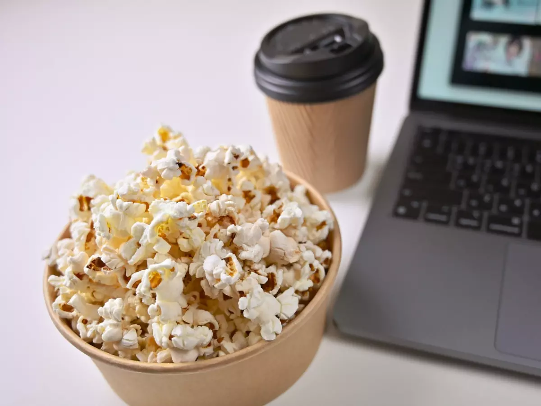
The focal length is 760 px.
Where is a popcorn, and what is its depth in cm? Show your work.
Pixel: (188, 254)
Edges: (52, 284), (331, 223)
Size in pixels = √((331 - 52)² + (284 - 223)²) = 286 px
True size ≈ 14.2 cm
Distance = focal length × true size / size in pixels = 760 × 14.2 / 286 = 37.7 cm
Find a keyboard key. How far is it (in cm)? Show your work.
Pixel: (429, 177)
Edges: (405, 174), (450, 178)
Size in pixels = √((450 - 405)² + (178 - 174)²) = 45 px
True size ≈ 2.9 cm
Distance = focal length × true size / size in pixels = 760 × 2.9 / 45 = 49.0 cm
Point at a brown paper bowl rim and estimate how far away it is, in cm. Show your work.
Pixel: (218, 359)
Edges: (88, 355), (339, 264)
Size in pixels = √((339 - 88)² + (355 - 264)²) = 267 px
True size ≈ 13.1 cm
Distance = focal length × true size / size in pixels = 760 × 13.1 / 267 = 37.3 cm
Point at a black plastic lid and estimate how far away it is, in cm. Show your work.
Pixel: (317, 58)
Edges: (254, 69), (380, 49)
Size in pixels = √((380 - 254)² + (69 - 49)²) = 128 px
True size ≈ 7.9 cm
Distance = focal length × true size / size in pixels = 760 × 7.9 / 128 = 46.9 cm
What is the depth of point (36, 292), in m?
0.48
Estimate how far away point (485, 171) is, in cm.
49.8
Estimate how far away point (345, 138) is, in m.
0.50
